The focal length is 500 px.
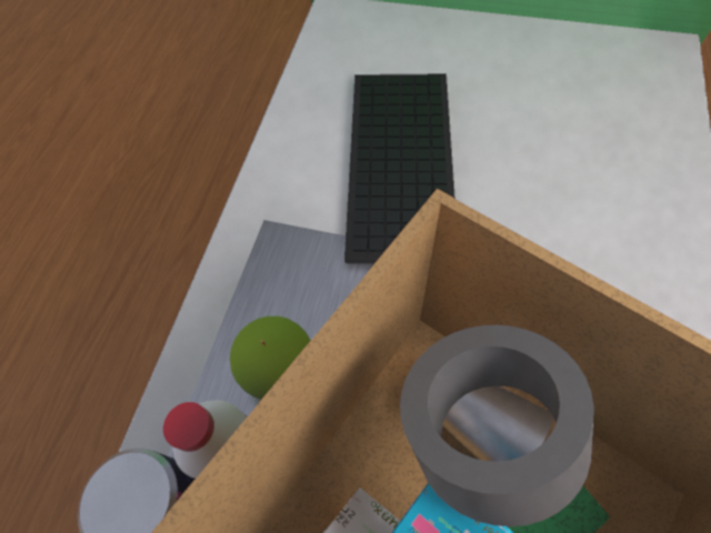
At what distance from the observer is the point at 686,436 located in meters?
0.369

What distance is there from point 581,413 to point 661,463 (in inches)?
8.87

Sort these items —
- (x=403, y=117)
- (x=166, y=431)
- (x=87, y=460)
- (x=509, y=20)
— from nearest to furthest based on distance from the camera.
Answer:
(x=166, y=431), (x=403, y=117), (x=509, y=20), (x=87, y=460)

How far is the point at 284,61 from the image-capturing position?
1.805 metres

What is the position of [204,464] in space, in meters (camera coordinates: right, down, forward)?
(-0.105, 0.138, 0.346)

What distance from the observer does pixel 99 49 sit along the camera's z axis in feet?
6.191

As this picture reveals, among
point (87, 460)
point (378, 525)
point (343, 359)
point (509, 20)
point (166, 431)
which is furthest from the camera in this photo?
point (87, 460)

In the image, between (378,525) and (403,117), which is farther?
(403,117)

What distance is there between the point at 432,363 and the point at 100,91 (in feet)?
6.153

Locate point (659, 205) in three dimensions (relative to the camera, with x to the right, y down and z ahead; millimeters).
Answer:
(364, -73, 594)

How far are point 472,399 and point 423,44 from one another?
0.553 metres

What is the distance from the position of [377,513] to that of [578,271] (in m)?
0.250

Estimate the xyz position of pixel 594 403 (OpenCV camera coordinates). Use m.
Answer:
(0.204, 0.117, 0.422)

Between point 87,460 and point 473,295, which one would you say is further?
point 87,460

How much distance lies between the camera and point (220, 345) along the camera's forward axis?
0.535 meters

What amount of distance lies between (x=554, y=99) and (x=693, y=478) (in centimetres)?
49.0

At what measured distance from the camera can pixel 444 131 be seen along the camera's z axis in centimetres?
64.5

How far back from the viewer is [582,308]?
33.1 cm

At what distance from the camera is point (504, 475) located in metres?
0.262

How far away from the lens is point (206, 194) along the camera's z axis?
153.5 cm

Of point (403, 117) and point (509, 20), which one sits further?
point (509, 20)

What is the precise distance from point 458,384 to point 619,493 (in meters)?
0.232

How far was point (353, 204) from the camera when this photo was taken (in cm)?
59.7
